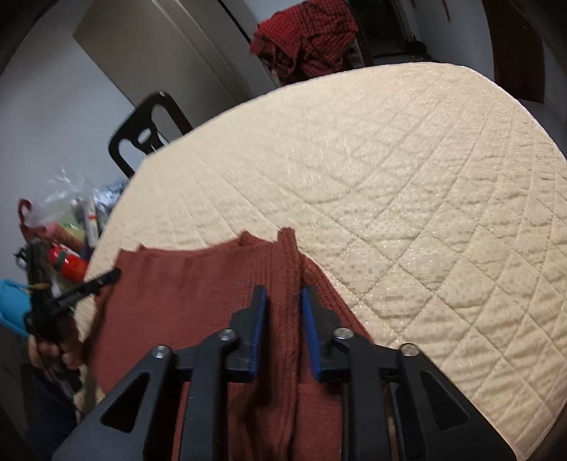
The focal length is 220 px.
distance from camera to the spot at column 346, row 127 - 195mm
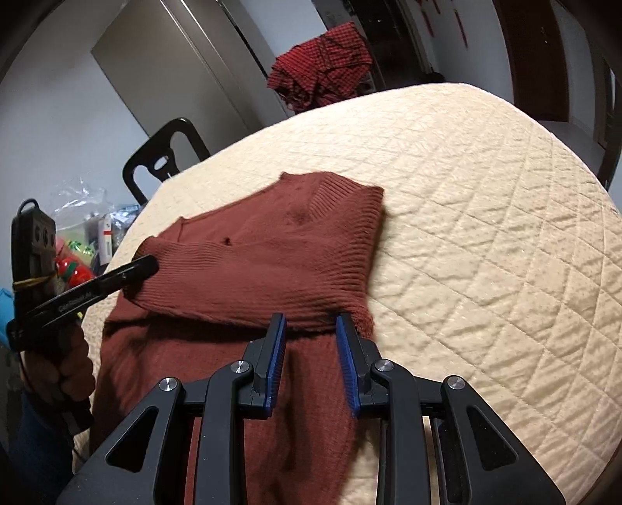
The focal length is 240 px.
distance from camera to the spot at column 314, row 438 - 90mm
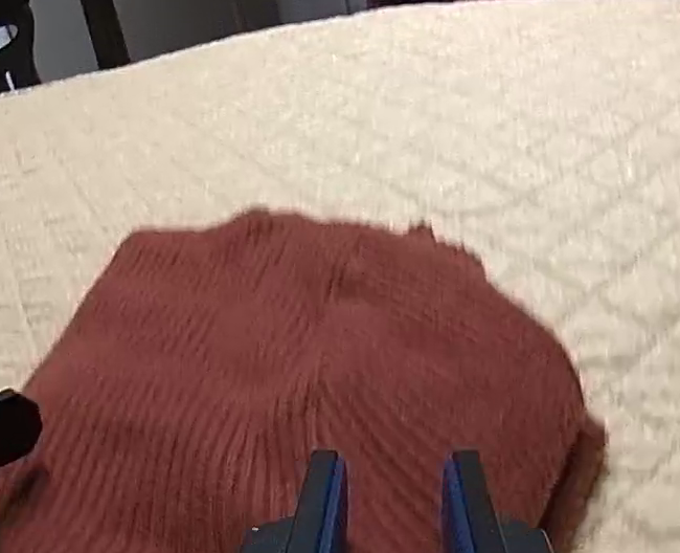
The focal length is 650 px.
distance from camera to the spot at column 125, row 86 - 557mm
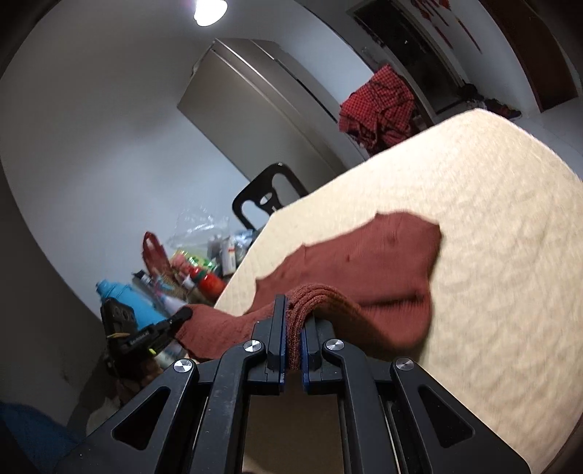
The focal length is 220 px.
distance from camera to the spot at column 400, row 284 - 212mm
